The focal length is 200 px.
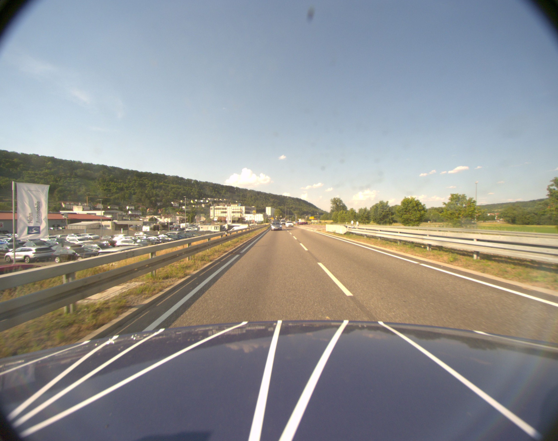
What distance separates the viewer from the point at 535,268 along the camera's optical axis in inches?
182

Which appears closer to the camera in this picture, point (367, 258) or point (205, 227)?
point (367, 258)

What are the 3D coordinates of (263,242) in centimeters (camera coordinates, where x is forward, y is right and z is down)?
(1519, -126, 152)

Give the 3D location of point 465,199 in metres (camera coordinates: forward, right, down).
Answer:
(36.11, 34.18, -4.21)

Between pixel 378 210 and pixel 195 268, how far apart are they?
7193 centimetres

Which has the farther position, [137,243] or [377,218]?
[377,218]

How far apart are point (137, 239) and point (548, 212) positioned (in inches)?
2089

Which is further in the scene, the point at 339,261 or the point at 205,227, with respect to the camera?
the point at 205,227

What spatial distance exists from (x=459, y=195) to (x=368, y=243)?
36.2m

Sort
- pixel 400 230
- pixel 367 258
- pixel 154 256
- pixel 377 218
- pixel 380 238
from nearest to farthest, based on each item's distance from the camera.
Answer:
1. pixel 154 256
2. pixel 367 258
3. pixel 380 238
4. pixel 400 230
5. pixel 377 218

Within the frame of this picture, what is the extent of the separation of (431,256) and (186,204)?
5170cm

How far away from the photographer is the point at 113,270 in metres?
3.72

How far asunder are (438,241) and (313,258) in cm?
499

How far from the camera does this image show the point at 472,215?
34557 millimetres

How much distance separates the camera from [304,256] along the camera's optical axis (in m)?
9.80

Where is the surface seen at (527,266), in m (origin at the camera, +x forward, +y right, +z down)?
(4.82, 6.08, 1.08)

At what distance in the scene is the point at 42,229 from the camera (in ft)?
47.5

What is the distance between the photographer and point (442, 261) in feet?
24.8

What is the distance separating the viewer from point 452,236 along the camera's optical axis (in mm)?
23613

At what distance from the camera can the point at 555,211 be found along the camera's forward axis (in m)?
23.3

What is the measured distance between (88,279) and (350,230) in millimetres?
16544

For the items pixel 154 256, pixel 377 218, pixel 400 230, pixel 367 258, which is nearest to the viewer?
pixel 154 256

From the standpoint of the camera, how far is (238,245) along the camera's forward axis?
41.5 feet
